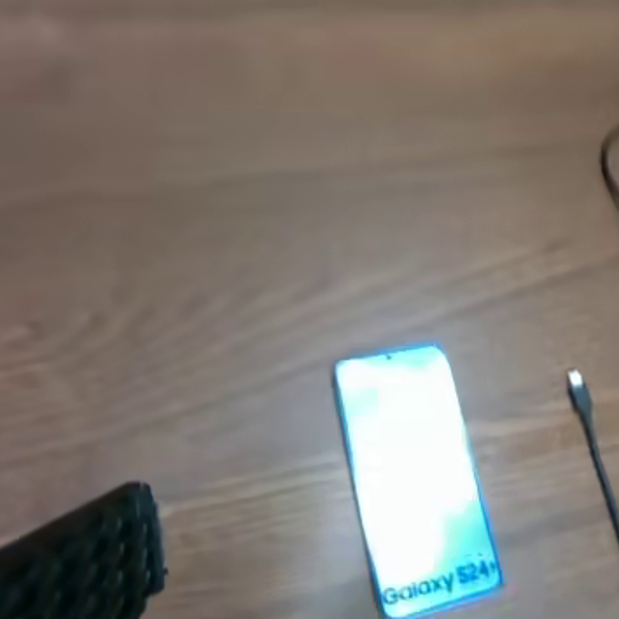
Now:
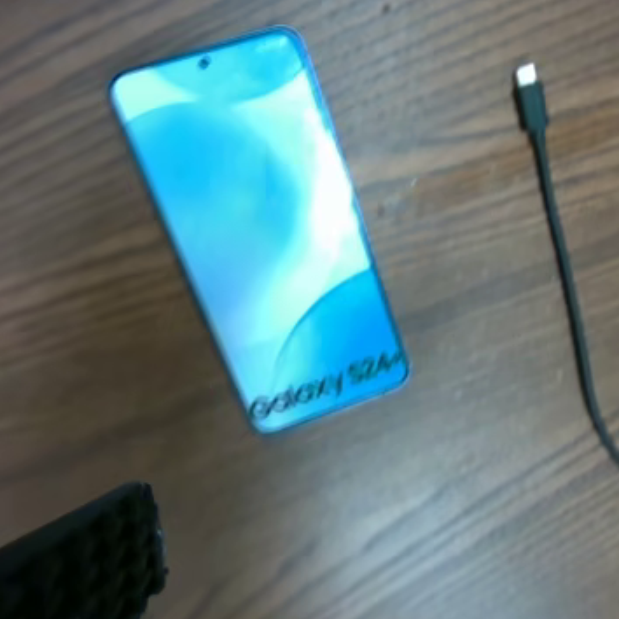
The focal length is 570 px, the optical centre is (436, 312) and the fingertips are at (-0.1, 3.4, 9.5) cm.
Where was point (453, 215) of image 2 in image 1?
[532, 465]
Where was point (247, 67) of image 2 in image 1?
[412, 361]
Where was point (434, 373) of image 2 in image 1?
[520, 587]
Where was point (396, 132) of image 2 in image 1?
[491, 406]
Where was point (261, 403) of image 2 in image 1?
[392, 589]
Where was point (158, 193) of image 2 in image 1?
[348, 431]
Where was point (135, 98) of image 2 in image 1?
[347, 375]
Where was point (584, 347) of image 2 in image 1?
out of view
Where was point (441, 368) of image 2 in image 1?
[525, 582]
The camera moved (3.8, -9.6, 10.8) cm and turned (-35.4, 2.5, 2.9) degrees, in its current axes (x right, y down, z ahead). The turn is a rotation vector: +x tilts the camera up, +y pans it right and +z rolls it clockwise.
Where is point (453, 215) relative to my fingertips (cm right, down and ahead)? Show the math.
Same point in image 1: (532, 465)
Lens distortion: small
With the camera's turn undone = (532, 465) rotated by (35.4, -2.5, -2.9) degrees = (507, 96)
Shift in y = 96 - 215 = -119 px
Pixels from centre = 96 - 312 = -216 px
Depth = (focal length × move down - pixels from centre × move ahead) / shift = (570 × (-9.6) - (-216) × 10.8) / (-119) = (-5472 - (-2332.8)) / (-119) = -3139.2 / (-119) = 26.4 cm
Right of the camera = (x - centre x) × depth / focal length = (453 - 436) × 26.4 / 570 = 0.8 cm
Down from the camera = (y - centre y) × depth / focal length = (215 - 312) × 26.4 / 570 = -4.5 cm
From the fingertips = (right, down, depth) - fingertips = (0.8, -4.5, 26.4) - (-0.1, 3.4, 9.5) = (0.9, -7.9, 16.9) cm
Between the fingers? no
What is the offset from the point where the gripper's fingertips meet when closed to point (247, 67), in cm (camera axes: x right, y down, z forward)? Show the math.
Same point in image 1: (412, 361)
Lens distortion: small
With the camera's turn undone = (412, 361) rotated by (35.4, -2.5, -2.9) degrees = (373, -22)
Shift in x = 373 - 247 = 126 px
Pixels from centre = 373 - 436 = -63 px
Depth = (focal length × move right - pixels from centre × move ahead) / shift = (570 × 3.8 - (-63) × 10.8) / 126 = (2166 - (-680.4)) / 126 = 2846.4 / 126 = 22.6 cm
Right of the camera = (x - centre x) × depth / focal length = (247 - 436) × 22.6 / 570 = -7.5 cm
Down from the camera = (y - centre y) × depth / focal length = (67 - 312) × 22.6 / 570 = -9.7 cm
From the fingertips = (right, down, depth) - fingertips = (-7.5, -9.7, 22.6) - (-0.1, 3.4, 9.5) = (-7.4, -13.1, 13.1) cm
Between the fingers? no
